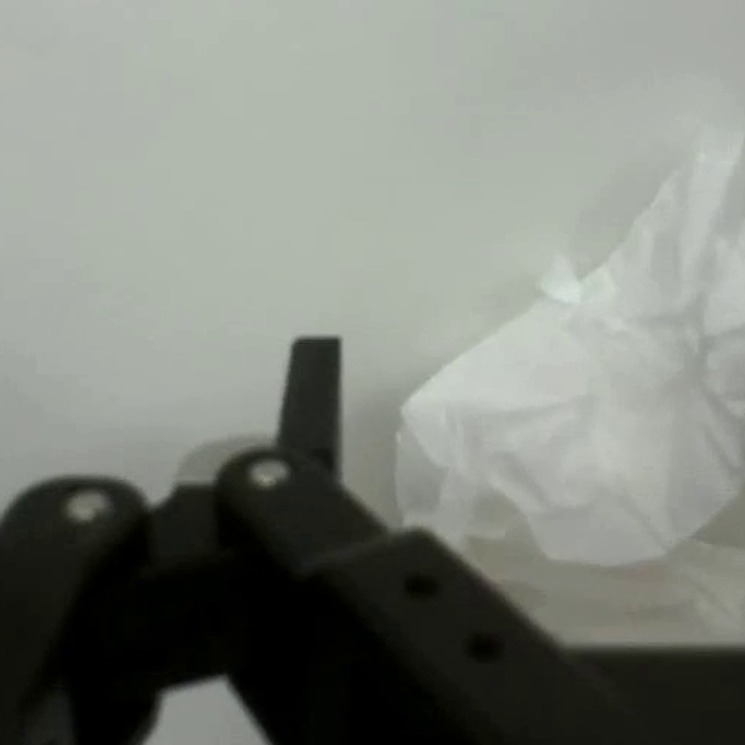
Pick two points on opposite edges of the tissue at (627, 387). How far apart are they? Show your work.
True span: about 5.0 cm
Endpoints: (540, 290), (729, 500)
Span in pixels = sqrt((729 - 540)^2 + (500 - 290)^2) = 283 px
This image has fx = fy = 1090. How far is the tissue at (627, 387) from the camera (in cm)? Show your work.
Distance = focal length * true span / span in pixels = 1090 * 5.0 / 283 = 19.3 cm
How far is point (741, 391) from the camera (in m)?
0.19
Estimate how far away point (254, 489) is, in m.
0.12
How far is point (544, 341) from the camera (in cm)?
20.0
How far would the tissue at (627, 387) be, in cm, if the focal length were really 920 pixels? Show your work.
Distance = focal length * true span / span in pixels = 920 * 5.0 / 283 = 16.3 cm
